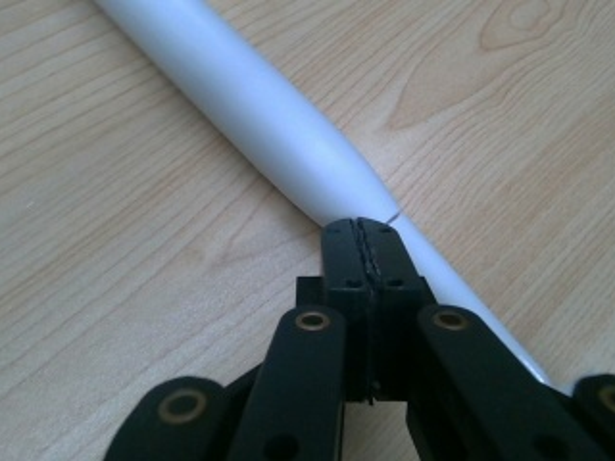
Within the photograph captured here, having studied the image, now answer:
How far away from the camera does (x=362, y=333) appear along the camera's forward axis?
0.255 ft

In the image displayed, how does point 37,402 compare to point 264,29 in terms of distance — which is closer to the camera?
point 37,402

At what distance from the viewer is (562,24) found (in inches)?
6.66

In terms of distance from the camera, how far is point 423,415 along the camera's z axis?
0.072 meters

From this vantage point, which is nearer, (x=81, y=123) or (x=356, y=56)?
(x=81, y=123)

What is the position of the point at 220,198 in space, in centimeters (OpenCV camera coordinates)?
(-2.6, -1.0, 12.6)

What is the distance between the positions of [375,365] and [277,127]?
0.227 ft

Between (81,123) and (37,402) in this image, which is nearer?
(37,402)

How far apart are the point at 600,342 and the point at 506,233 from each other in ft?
0.134

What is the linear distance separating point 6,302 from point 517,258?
14.6cm

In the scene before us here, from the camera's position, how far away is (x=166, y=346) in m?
0.109

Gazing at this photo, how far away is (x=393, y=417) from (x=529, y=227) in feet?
0.243

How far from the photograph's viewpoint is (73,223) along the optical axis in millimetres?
119

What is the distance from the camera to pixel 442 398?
0.202 ft

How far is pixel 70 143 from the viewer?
129 millimetres

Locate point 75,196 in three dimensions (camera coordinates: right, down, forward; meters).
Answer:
(-0.068, -0.010, 0.122)

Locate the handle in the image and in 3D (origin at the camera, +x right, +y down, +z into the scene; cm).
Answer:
(270, 116), at (-1.0, -3.2, 11.7)

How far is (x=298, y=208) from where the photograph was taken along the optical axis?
12.5 cm
